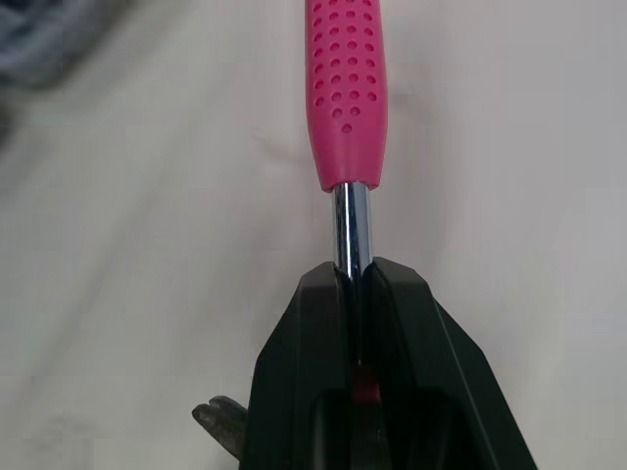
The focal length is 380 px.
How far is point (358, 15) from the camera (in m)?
0.103
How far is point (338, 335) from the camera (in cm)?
6.4
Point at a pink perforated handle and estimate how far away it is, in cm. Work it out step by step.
Position in the image: (347, 87)
Edges: (306, 95), (386, 94)
Size in the image = √((386 - 306)² + (95 - 94)²) = 80 px
True size ≈ 2.1 cm
Depth = focal length × true size / size in the image = 380 × 2.1 / 80 = 10.0 cm
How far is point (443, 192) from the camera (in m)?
0.134
